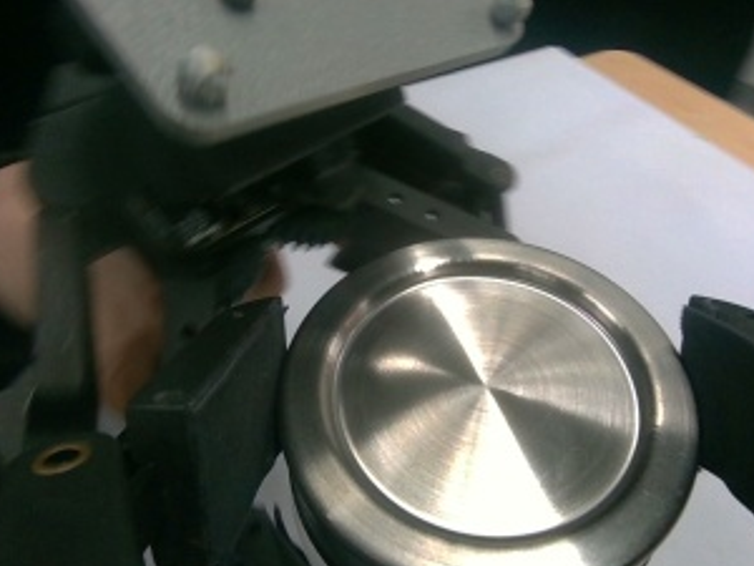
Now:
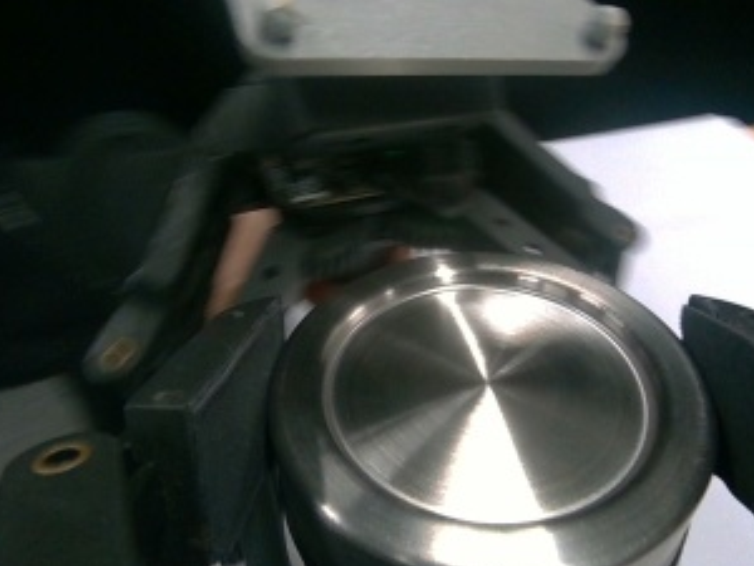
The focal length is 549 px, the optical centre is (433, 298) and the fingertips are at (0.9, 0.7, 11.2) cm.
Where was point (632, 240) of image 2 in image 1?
[509, 181]
